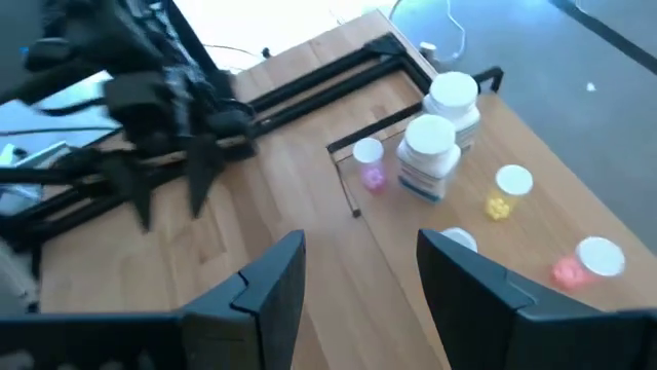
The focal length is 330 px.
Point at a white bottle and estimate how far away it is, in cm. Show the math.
Position in the image: (427, 149)
Opposite edges: (399, 145), (455, 166)
Size in the image = sqrt((455 - 399)^2 + (166 - 145)^2) = 60 px
True size: about 4.9 cm
Depth = focal length * true size / size in the image = 330 * 4.9 / 60 = 27.0 cm
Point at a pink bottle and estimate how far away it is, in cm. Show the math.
Position in the image: (368, 148)
Opposite edges: (367, 138), (372, 191)
Size in the image = sqrt((372 - 367)^2 + (191 - 138)^2) = 53 px
True size: about 5.5 cm
Depth = focal length * true size / size in the image = 330 * 5.5 / 53 = 34.2 cm
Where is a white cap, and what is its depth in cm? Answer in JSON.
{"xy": [601, 256], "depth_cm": 22.4}
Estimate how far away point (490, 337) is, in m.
0.066
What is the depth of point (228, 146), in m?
0.366
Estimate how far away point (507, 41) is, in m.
1.702
